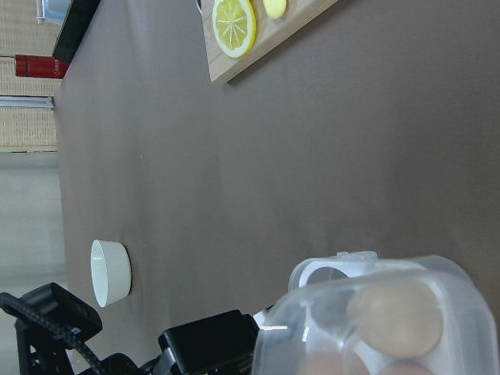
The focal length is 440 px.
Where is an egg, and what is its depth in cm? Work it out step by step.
Location: (396, 317)
Endpoints: (351, 324), (442, 317)
Apparent span = √((442 − 351)² + (324 − 317)²) = 91 px
Real span ≈ 4.2 cm
Distance = focal length × real span / apparent span = 440 × 4.2 / 91 = 20.3 cm
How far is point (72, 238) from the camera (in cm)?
124.2
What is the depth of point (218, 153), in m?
0.463
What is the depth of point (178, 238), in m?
0.570
